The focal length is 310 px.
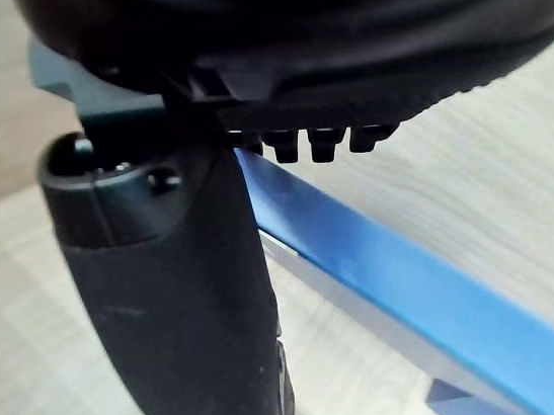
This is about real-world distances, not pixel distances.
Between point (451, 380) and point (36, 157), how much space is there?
0.392 m

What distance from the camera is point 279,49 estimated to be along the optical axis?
45 mm

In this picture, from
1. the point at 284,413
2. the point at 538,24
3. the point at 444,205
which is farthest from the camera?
the point at 444,205

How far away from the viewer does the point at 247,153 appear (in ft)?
0.438

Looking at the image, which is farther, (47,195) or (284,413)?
(284,413)

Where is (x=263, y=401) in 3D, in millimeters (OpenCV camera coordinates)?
(-3, 46, 73)

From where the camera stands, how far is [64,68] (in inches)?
2.00

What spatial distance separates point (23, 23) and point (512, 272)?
1.487 ft

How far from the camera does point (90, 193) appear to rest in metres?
0.045

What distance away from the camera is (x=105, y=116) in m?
0.049

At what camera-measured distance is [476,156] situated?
0.222 metres

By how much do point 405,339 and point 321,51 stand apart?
5.03 inches

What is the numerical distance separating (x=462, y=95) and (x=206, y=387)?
23.4 centimetres

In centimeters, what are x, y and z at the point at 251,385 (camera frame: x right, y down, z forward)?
(-0.6, 4.0, 6.9)

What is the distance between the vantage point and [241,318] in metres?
0.063

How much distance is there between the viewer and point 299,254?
12.1 cm

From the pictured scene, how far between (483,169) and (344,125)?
0.688 feet

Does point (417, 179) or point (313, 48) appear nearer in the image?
point (313, 48)

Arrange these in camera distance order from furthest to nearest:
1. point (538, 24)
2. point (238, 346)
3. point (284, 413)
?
1. point (284, 413)
2. point (238, 346)
3. point (538, 24)

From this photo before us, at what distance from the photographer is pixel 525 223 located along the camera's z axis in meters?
0.223

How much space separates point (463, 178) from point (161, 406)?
25.2cm

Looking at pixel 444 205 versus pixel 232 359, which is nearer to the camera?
pixel 232 359

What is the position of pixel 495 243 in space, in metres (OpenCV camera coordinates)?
(0.182, 0.030, 0.246)
